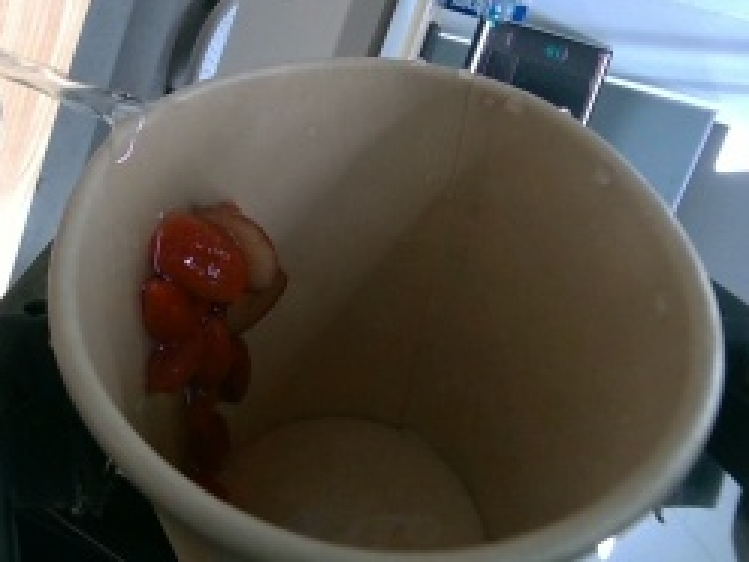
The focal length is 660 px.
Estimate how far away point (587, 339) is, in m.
0.09
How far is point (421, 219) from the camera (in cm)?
11.8
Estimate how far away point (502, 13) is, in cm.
155.8
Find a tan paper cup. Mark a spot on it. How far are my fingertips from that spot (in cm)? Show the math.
Where the fingertips would meet: at (336, 249), depth ~ 11.2 cm
Tan paper cup: at (472, 418), depth ~ 12.6 cm
Forward = object depth - fingertip depth = 12.6 - 11.2 = 1.4 cm
Right of the fingertips ~ 2.7 cm
Down from the fingertips ~ 3.4 cm
Distance = sqrt(forward**2 + right**2 + down**2) = sqrt(1.4**2 + 2.7**2 + 3.4**2) = 4.6 cm
